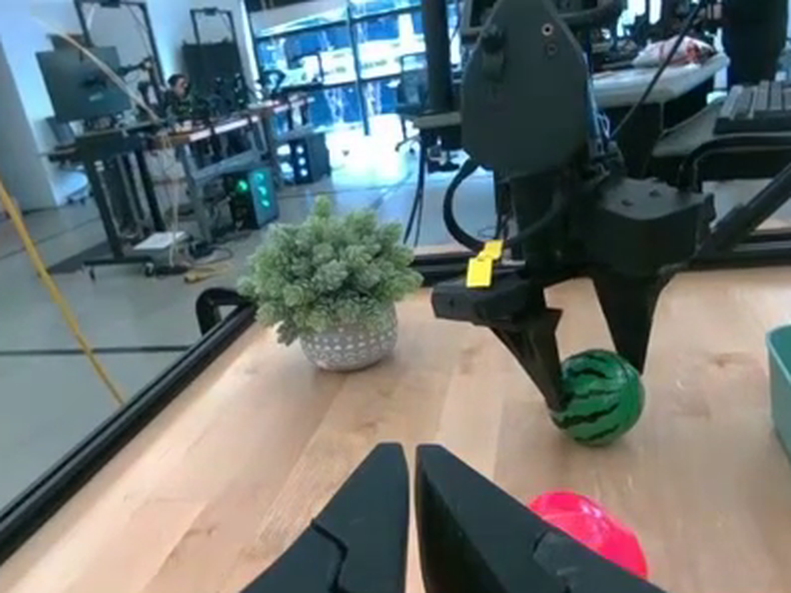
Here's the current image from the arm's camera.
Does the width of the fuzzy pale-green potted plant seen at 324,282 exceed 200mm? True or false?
False
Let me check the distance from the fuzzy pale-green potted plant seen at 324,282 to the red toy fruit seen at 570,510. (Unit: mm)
285mm
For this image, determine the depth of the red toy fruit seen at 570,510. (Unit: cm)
30.6cm
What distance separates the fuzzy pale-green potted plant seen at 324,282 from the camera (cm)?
52.3cm
